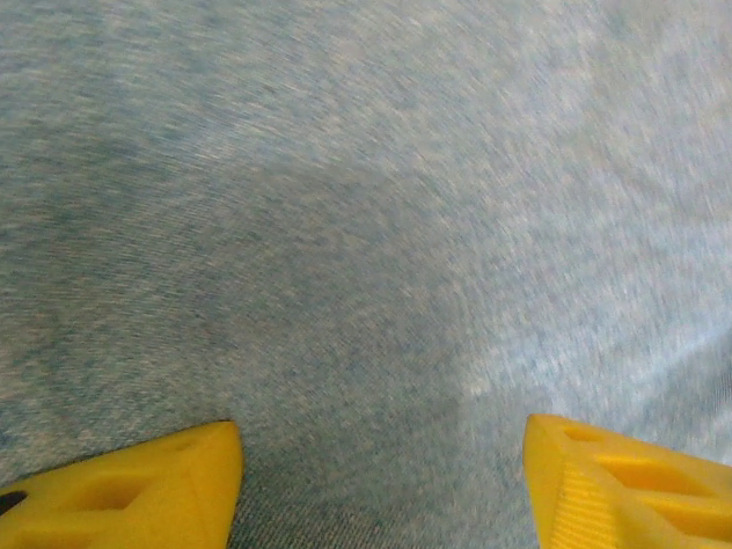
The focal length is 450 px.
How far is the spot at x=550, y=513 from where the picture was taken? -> approx. 79 mm
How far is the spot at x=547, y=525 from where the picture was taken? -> approx. 81 mm
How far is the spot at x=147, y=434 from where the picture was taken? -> approx. 80 mm
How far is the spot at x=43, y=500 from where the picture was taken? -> approx. 63 mm
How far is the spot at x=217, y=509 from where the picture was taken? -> approx. 82 mm
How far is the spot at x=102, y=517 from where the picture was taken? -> approx. 59 mm
